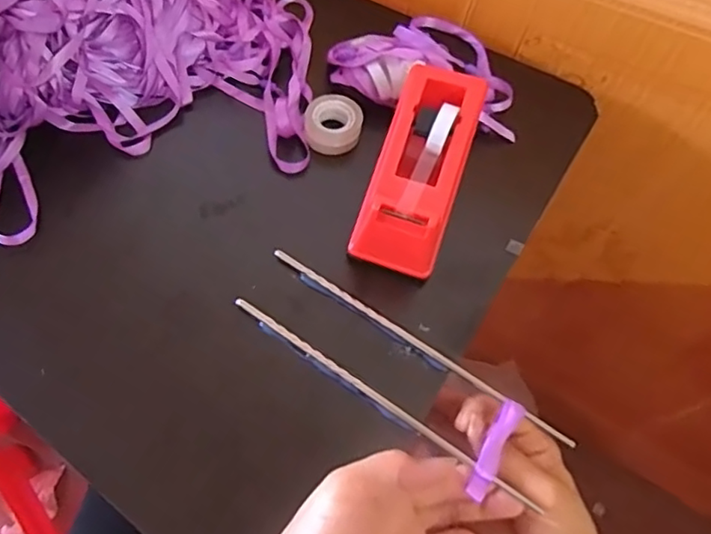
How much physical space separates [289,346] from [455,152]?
0.182 meters

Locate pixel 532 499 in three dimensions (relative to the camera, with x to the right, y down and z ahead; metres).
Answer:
(0.099, 0.136, 0.398)

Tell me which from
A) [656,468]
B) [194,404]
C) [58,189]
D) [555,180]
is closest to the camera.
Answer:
[194,404]

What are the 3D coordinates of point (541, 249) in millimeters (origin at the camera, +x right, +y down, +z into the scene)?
(230, -28, 835)

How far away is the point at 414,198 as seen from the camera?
404mm

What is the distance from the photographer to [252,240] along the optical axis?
450mm

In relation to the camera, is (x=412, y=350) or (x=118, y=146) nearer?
(x=412, y=350)

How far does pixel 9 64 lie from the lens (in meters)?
0.424

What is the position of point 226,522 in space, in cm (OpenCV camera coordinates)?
(-8.6, 16.3, 38.8)

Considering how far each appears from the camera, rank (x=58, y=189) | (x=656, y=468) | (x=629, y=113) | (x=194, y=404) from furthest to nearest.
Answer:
1. (x=656, y=468)
2. (x=629, y=113)
3. (x=58, y=189)
4. (x=194, y=404)

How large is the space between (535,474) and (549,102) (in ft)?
1.040

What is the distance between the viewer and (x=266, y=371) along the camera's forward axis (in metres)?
0.409

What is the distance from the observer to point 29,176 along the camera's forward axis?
457 millimetres

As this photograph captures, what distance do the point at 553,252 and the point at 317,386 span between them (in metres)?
0.506

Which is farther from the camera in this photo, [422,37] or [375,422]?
[422,37]

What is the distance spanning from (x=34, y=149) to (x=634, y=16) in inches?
20.53

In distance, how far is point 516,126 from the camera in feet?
1.768

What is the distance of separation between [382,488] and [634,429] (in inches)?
34.96

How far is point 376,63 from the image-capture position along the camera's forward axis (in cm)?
50.3

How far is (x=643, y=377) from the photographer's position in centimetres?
100.6

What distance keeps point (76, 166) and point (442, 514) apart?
377 millimetres

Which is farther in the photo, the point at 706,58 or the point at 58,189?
the point at 706,58

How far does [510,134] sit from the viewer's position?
0.529m
